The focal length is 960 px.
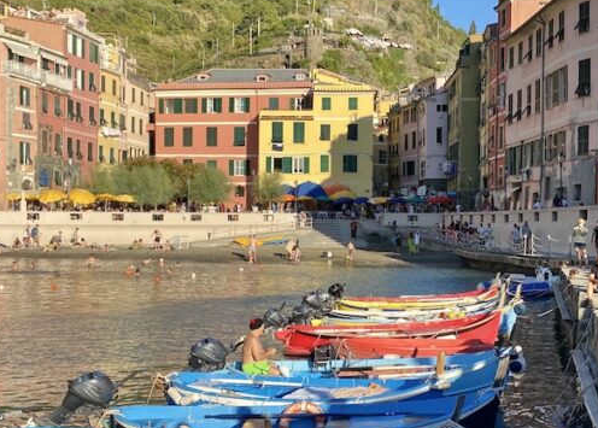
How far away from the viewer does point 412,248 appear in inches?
2435

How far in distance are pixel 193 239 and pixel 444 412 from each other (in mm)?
53024

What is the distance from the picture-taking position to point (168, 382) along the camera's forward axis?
14967 mm

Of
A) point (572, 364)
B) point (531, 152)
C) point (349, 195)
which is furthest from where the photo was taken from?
point (349, 195)

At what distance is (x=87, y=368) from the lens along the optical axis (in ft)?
74.5

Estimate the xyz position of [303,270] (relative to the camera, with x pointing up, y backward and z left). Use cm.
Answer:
(-317, -5380, -25)

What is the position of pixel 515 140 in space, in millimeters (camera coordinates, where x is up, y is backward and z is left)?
(4612, -59808, -13577)

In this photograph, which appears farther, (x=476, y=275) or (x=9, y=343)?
(x=476, y=275)

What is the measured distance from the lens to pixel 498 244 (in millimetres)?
53098

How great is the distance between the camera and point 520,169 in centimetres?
5852

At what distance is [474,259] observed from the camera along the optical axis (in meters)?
52.7

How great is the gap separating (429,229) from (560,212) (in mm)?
21612

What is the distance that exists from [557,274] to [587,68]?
46.0 feet

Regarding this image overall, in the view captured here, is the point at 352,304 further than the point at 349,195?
No

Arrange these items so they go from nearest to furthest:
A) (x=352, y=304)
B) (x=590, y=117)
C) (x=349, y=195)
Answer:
(x=352, y=304) → (x=590, y=117) → (x=349, y=195)

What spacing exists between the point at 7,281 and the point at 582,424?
120ft

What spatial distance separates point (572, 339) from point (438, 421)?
13.7 m

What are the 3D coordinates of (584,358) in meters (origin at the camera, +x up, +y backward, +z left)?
(-3.04, -20.05, -5.99)

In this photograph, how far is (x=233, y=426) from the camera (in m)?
12.7

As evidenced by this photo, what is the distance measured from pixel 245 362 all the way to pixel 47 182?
60.9 meters

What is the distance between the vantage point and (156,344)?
2650 centimetres

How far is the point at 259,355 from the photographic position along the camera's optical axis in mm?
18041

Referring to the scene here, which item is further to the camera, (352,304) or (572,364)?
(352,304)
